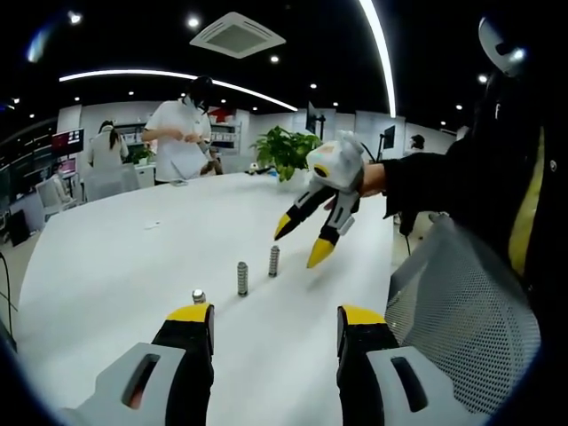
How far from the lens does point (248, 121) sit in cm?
611.8

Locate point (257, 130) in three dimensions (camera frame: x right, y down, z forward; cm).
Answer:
(-79.7, -324.0, 619.5)

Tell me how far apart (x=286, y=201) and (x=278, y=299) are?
55.3 cm

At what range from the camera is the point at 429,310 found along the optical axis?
0.581 feet

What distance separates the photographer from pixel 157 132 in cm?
91.4

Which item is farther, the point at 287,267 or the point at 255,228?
the point at 255,228

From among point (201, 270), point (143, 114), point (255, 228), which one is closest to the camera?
point (201, 270)

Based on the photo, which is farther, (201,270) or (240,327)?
(201,270)

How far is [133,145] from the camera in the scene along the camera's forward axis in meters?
3.44

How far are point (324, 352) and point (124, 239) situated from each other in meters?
0.50

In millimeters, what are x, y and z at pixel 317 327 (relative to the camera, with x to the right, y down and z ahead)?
(50, 143, 219)

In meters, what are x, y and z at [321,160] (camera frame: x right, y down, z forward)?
(0.058, -0.084, 0.246)

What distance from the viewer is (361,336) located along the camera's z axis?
72 millimetres

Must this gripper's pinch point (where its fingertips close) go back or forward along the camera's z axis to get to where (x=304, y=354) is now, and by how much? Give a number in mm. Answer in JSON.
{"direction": "forward", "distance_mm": 63}

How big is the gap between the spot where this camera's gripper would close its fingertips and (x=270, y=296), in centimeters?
16.8

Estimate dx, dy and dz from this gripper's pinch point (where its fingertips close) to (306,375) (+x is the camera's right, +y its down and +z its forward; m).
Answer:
(0.025, 0.110, 0.036)

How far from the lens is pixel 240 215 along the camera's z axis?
59.1cm

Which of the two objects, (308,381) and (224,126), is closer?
(308,381)

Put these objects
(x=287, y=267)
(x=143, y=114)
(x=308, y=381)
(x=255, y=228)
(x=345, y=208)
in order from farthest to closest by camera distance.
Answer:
(x=143, y=114), (x=255, y=228), (x=287, y=267), (x=345, y=208), (x=308, y=381)

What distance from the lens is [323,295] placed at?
28.2cm

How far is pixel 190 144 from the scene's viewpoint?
3.572ft

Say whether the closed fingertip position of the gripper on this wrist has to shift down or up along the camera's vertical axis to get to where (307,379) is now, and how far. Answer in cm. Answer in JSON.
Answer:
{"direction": "down", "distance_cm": 11.2}

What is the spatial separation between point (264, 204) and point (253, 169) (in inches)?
31.44

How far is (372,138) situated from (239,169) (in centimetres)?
454.7

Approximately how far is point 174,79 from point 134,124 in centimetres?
154.8

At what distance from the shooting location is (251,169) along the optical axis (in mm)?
1423

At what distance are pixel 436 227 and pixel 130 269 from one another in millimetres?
591
